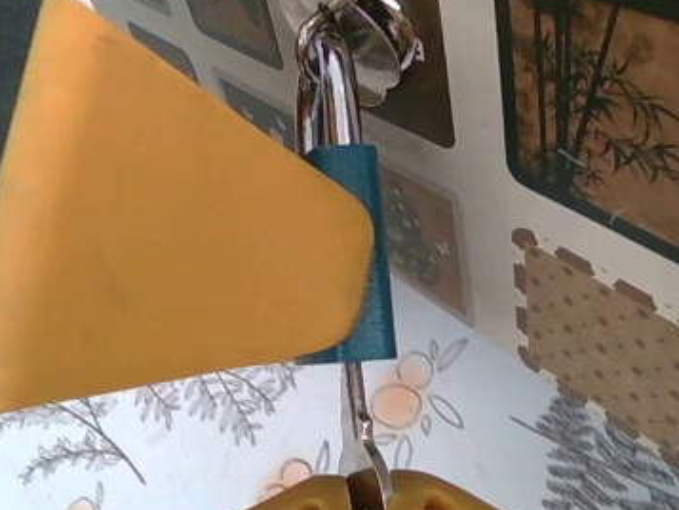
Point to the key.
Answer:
(354,432)

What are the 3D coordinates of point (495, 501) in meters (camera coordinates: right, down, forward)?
(0.033, 0.053, 0.160)

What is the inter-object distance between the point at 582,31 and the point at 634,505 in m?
0.112

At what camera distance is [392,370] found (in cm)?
18.7

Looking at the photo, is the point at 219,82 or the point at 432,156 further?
the point at 219,82

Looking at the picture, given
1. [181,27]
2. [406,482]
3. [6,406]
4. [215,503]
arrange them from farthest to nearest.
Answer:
1. [215,503]
2. [181,27]
3. [406,482]
4. [6,406]

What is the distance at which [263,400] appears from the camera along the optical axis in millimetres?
197

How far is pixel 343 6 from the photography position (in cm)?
9.4

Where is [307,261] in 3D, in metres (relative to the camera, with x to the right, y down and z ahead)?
(-0.003, 0.001, 0.076)

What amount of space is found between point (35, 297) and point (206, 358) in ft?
0.055

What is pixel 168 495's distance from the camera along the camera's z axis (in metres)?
0.195

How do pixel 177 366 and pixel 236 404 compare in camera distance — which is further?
pixel 236 404

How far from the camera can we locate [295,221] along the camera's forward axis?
7.5 cm

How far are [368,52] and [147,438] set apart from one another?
14.5 centimetres

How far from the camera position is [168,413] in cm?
20.8

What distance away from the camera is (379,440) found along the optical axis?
17.8 centimetres

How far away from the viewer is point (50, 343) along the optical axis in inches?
2.36

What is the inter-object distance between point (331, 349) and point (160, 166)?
32 mm
